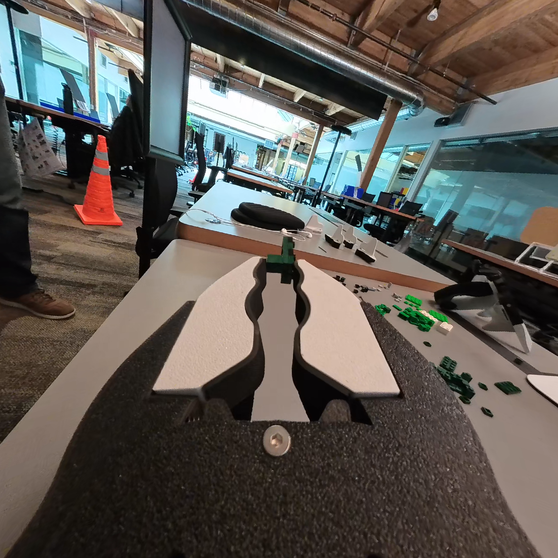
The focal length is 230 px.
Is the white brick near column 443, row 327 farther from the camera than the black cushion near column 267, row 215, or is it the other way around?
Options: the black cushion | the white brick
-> the black cushion
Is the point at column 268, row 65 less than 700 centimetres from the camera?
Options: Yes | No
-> Yes
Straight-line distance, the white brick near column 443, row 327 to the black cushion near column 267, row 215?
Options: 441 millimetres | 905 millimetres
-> 441 millimetres
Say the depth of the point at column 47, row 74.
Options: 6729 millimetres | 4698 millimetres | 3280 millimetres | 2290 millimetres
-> 4698 millimetres
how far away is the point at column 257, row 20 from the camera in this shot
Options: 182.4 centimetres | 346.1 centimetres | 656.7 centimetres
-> 346.1 centimetres
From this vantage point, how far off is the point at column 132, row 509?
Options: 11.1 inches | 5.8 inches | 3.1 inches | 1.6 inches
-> 1.6 inches
